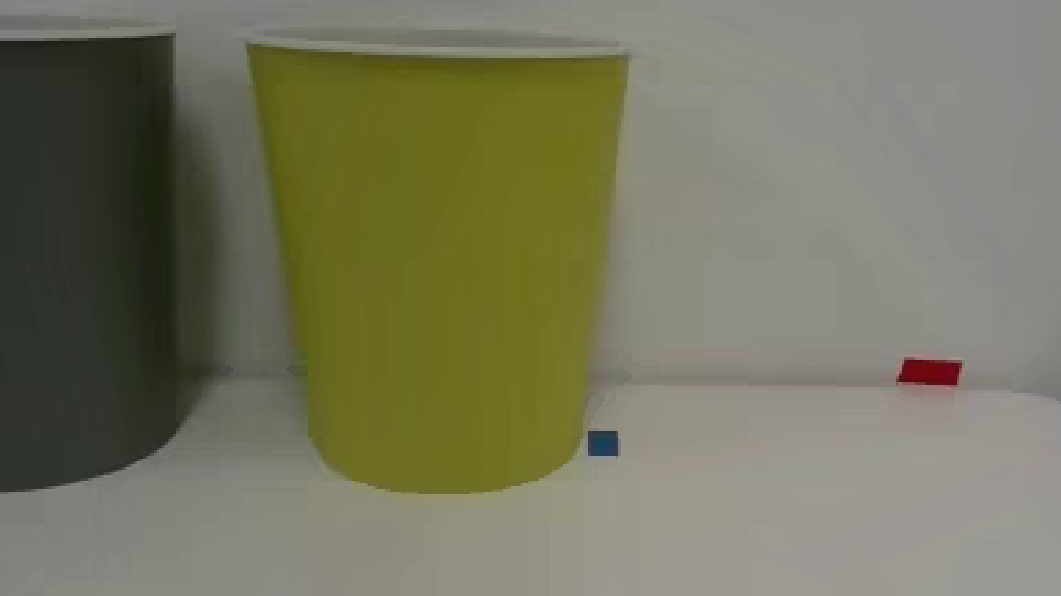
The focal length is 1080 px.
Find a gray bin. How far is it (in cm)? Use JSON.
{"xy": [64, 166], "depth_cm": 50.7}
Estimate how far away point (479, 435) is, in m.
0.573
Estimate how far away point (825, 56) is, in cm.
67.8
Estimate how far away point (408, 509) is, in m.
0.567
